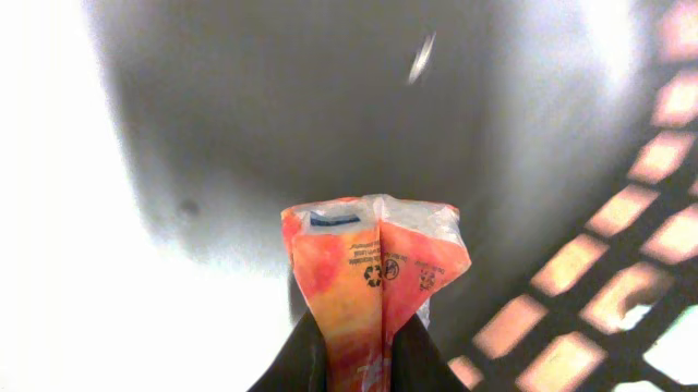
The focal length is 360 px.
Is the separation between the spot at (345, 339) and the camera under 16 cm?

Yes

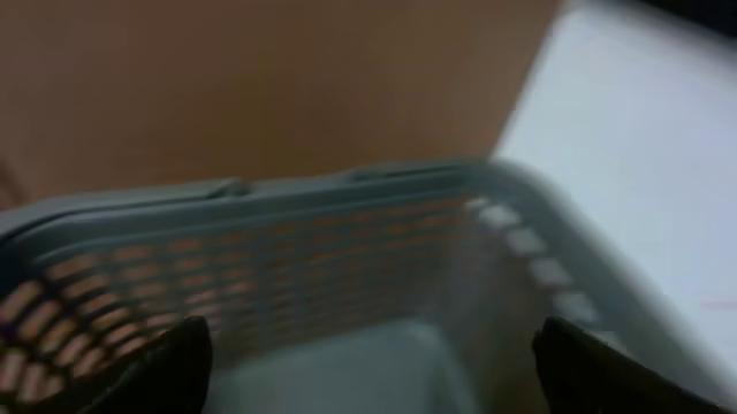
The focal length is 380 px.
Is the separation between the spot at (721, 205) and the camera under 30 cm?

No

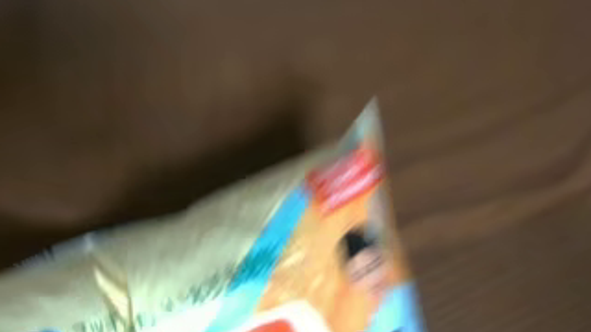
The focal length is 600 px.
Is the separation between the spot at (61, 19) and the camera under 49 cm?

Yes

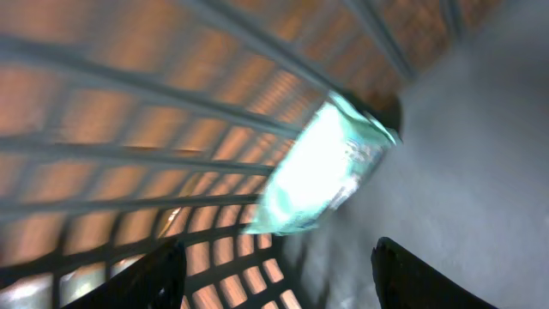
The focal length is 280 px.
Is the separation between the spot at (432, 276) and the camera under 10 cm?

Yes

